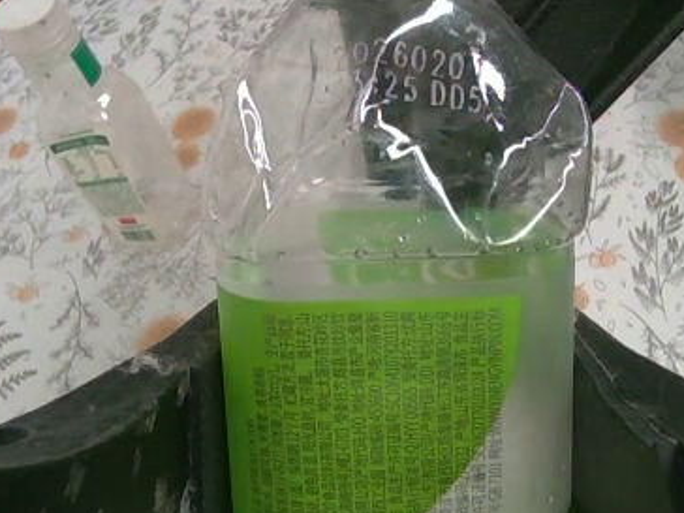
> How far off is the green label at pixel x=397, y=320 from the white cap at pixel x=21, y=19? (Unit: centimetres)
approximately 40 cm
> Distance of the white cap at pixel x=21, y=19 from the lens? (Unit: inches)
approximately 17 in
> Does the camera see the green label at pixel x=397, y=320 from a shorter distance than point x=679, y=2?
yes
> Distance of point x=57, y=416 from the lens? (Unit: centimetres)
approximately 9 cm
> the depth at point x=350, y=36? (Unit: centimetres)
approximately 10 cm
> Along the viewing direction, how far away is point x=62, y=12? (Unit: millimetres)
approximately 431 mm
